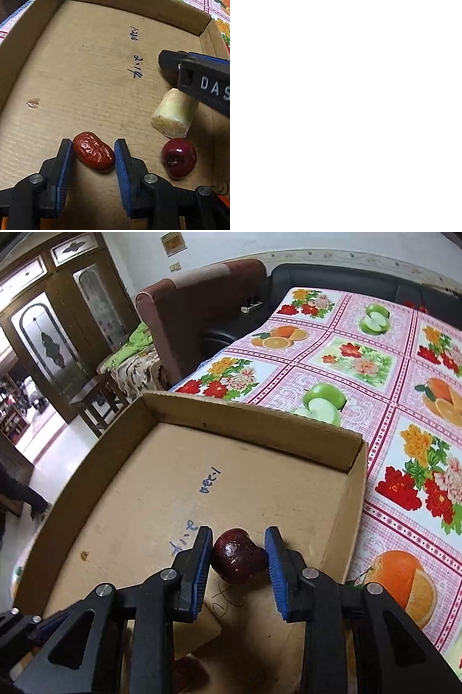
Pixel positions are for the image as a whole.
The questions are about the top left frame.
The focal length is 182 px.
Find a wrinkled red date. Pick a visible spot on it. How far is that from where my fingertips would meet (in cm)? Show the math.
Where the fingertips would meet: pixel (92, 144), depth: about 13.1 cm
Wrinkled red date: pixel (92, 155), depth: about 11.1 cm
Ahead = object depth - fingertip depth = 11.1 - 13.1 = -2.0 cm
Right of the fingertips: about 0.0 cm
Down from the fingertips: about 0.2 cm
Straight-line distance = sqrt(ahead^2 + right^2 + down^2) = sqrt((-2.0)^2 + 0.0^2 + 0.2^2) = 2.0 cm
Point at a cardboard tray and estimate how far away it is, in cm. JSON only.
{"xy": [31, 45], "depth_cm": 16.8}
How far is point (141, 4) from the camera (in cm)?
20.0
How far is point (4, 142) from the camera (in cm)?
12.7
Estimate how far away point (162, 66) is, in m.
0.15
